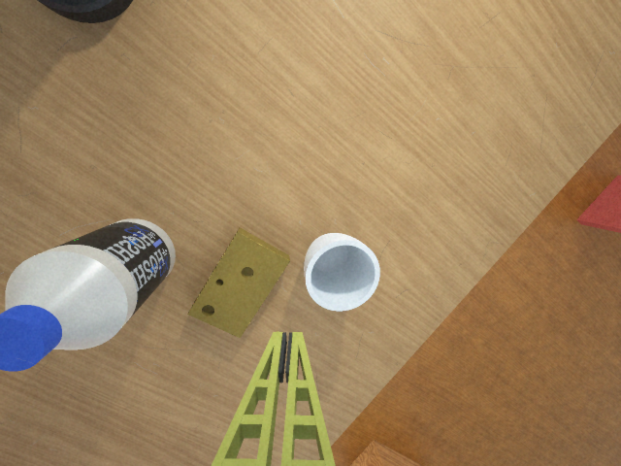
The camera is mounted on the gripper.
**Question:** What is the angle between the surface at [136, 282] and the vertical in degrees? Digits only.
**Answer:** 0

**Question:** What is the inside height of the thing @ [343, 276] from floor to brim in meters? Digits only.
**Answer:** 0.056

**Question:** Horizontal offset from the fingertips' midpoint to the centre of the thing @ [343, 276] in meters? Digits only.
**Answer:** 0.064

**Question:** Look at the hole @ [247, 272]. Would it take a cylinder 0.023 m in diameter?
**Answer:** No.

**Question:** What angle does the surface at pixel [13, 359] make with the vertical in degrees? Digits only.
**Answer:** 90

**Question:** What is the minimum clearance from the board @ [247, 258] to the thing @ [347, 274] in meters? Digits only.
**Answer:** 0.014

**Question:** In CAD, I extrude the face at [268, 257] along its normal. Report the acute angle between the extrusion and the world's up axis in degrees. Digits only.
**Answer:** 0

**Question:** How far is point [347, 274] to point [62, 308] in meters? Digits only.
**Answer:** 0.221

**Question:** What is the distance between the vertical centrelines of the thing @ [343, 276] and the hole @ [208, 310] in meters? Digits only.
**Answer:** 0.133

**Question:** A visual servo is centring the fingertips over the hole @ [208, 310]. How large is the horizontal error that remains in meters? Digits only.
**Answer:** 0.106

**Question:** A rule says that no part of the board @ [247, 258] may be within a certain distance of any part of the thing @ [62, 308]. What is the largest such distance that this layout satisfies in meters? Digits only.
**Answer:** 0.035

